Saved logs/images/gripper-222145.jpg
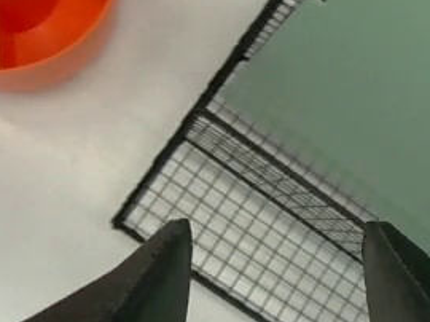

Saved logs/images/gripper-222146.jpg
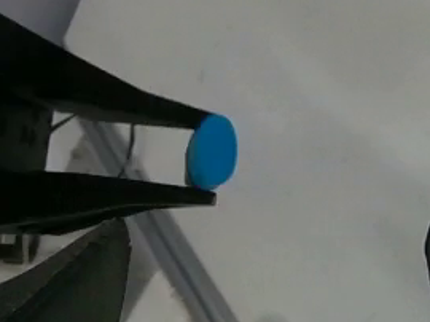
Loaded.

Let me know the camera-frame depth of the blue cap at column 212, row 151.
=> about 25.4 cm
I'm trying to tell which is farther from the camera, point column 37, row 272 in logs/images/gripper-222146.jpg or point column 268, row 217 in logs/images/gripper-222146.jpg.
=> point column 268, row 217 in logs/images/gripper-222146.jpg
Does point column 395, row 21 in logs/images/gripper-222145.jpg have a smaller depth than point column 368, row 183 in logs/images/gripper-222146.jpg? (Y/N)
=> Y
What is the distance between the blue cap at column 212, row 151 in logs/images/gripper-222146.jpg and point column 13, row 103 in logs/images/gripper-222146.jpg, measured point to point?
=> about 7.6 cm
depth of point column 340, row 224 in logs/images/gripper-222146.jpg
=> about 42.8 cm
